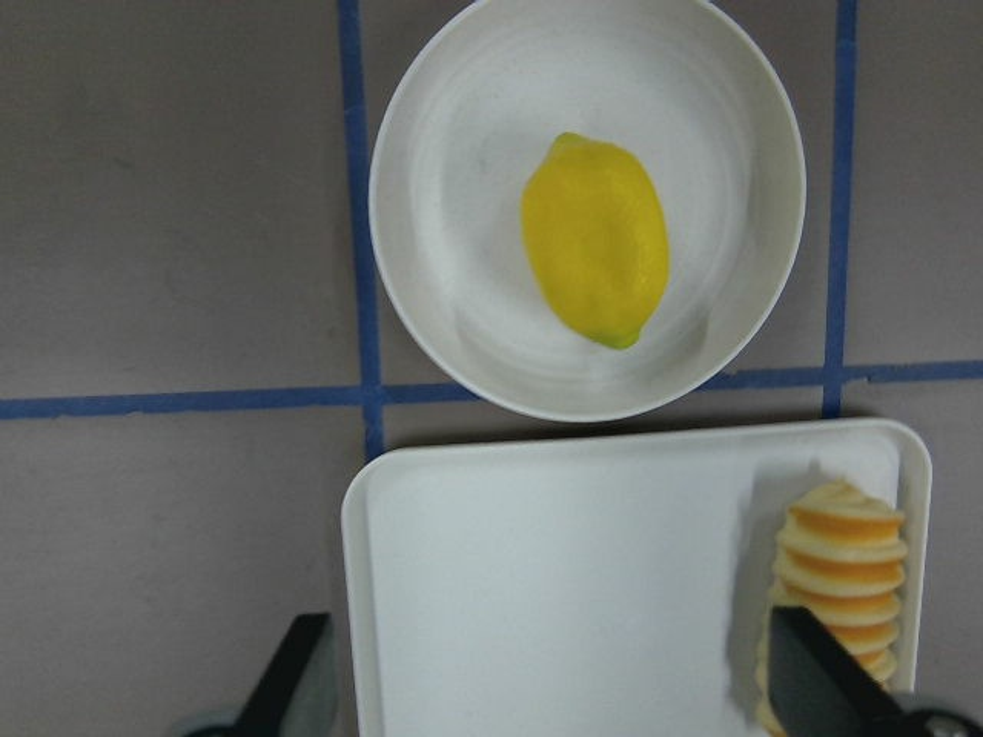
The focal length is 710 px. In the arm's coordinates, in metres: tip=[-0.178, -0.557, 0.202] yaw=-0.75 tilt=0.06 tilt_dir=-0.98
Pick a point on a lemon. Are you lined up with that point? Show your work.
Lemon: pixel (595, 238)
Where the gripper would land: (493, 431)
Offset right in the picture ≈ 0.039 m
Offset up in the picture ≈ 0.093 m
Picture right, in the arm's axes = (cos(yaw), sin(yaw)) = (cos(-0.75), sin(-0.75)) = (0.732, -0.682)
Picture up, in the arm's axes = (-sin(yaw), cos(yaw)) = (0.682, 0.732)
Move = offset right × picture right + offset up × picture up = 0.039 × (0.732, -0.682) + 0.093 × (0.682, 0.732) = (0.092, 0.041) m
New position = tip + move = (-0.178, -0.557) + (0.092, 0.041) = (-0.086, -0.516) m
Distance to move = √(0.092² + 0.041²) = 0.101 m
Lined up (within 0.02 m)? 0.101 ≥ 0.02, so no
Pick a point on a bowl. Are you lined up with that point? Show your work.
Bowl: pixel (656, 77)
Where the gripper would land: (493, 431)
Offset right in the picture ≈ 0.080 m
Offset up in the picture ≈ 0.170 m
Picture right, in the arm's axes = (cos(yaw), sin(yaw)) = (cos(-0.75), sin(-0.75)) = (0.732, -0.682)
Picture up, in the arm's axes = (-sin(yaw), cos(yaw)) = (0.682, 0.732)
Move = offset right × picture right + offset up × picture up = 0.080 × (0.732, -0.682) + 0.170 × (0.682, 0.732) = (0.175, 0.070) m
New position = tip + move = (-0.178, -0.557) + (0.175, 0.070) = (-0.003, -0.487) m
Distance to move = √(0.175² + 0.070²) = 0.188 m
Lined up (within 0.02 m)? 0.188 ≥ 0.02, so no
